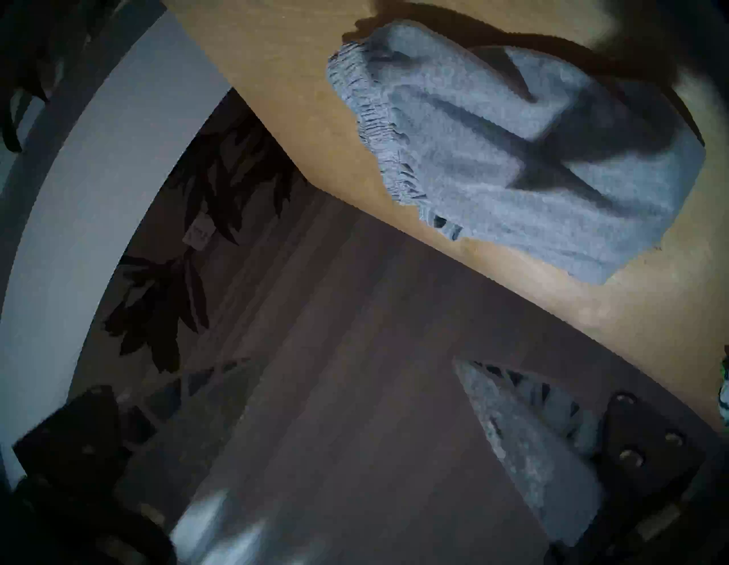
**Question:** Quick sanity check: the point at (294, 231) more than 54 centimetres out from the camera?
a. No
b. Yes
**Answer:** b

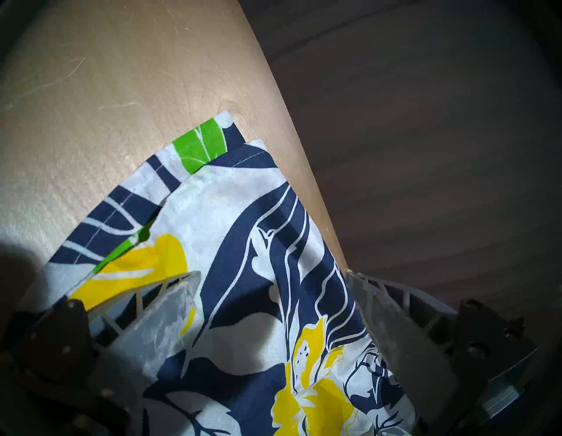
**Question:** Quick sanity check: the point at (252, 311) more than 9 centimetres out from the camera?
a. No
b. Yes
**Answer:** b

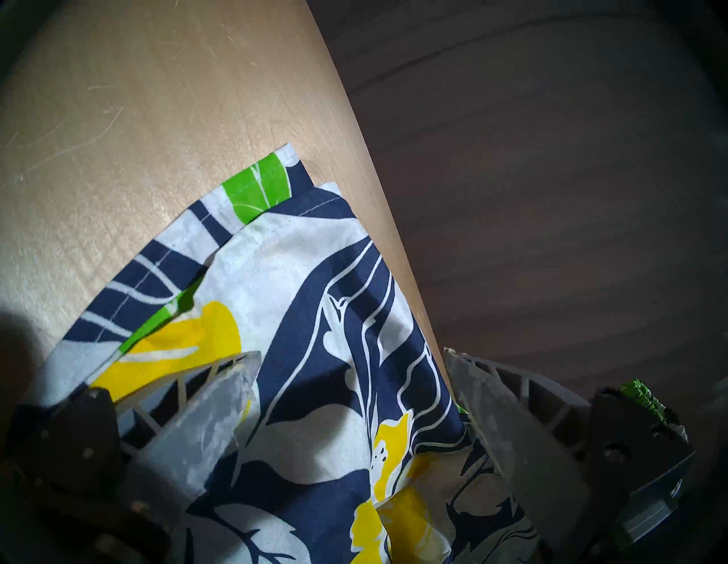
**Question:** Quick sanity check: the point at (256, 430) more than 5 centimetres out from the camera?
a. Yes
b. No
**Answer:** a

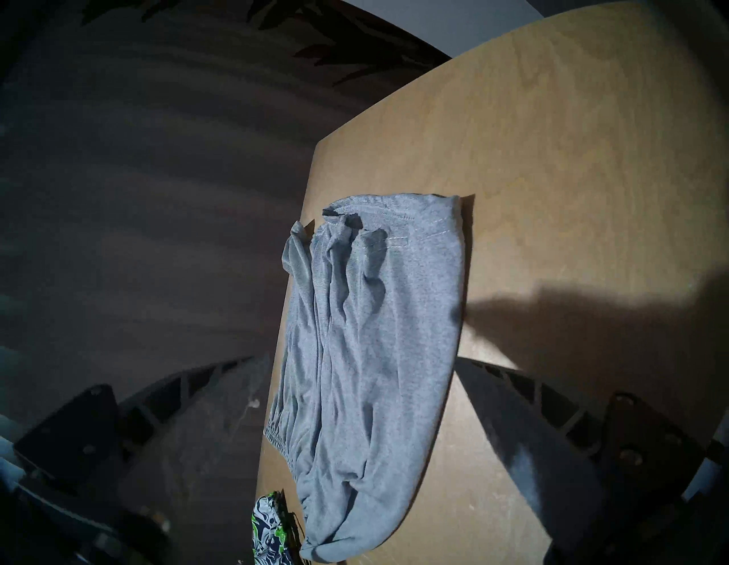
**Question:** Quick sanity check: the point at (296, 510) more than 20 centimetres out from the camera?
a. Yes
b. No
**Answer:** a

